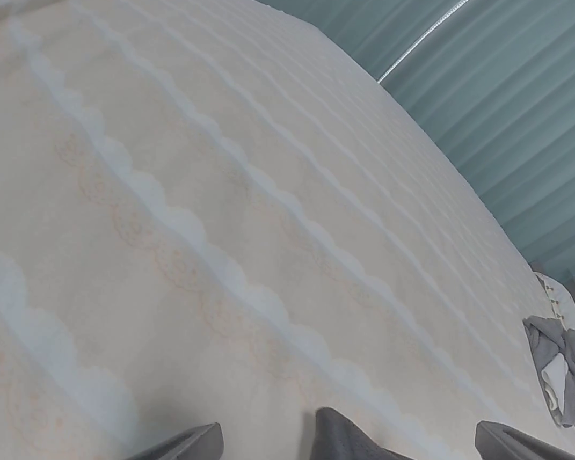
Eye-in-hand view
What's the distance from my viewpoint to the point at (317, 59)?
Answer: 56.5 centimeters
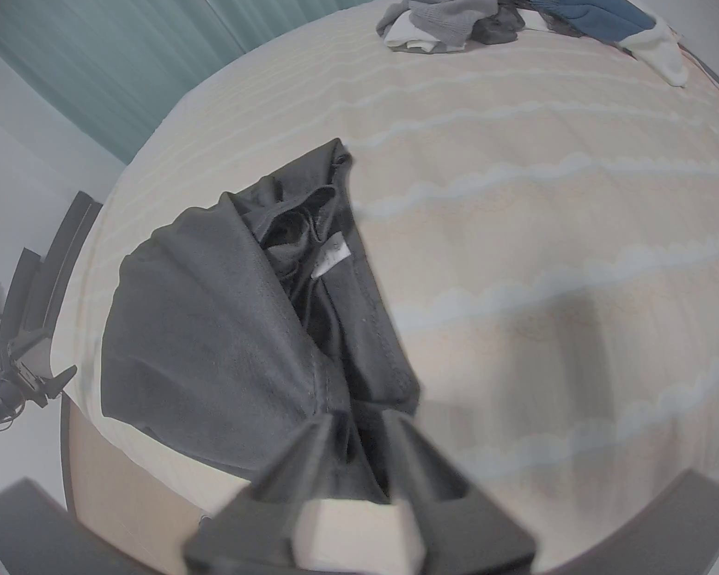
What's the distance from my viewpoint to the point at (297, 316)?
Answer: 16.2 centimeters
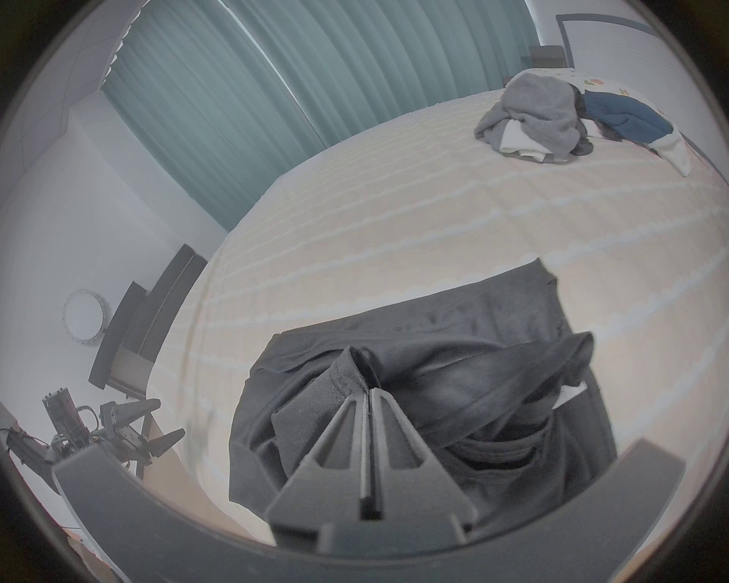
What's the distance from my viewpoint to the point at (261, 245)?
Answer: 48.3 centimeters
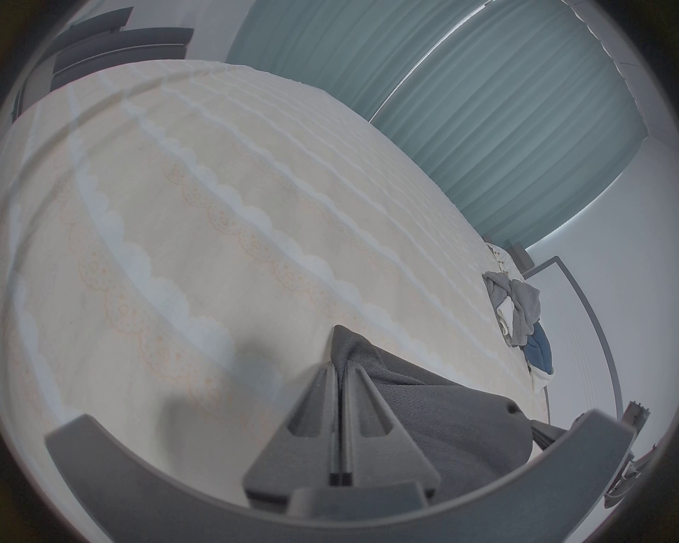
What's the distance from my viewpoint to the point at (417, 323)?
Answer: 16.3 centimeters
